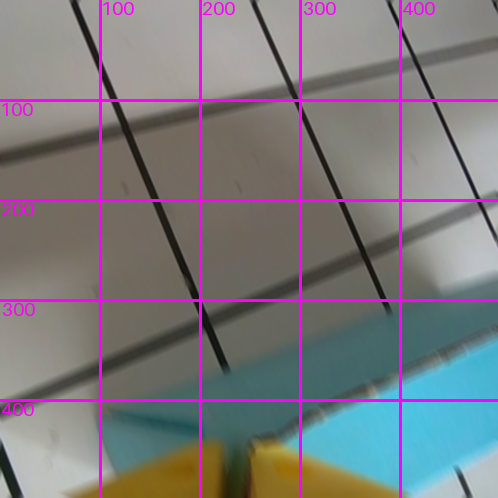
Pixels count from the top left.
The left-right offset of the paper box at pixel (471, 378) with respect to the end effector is 5.7 centimeters to the right.
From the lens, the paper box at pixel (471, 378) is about 12.6 centimeters away.
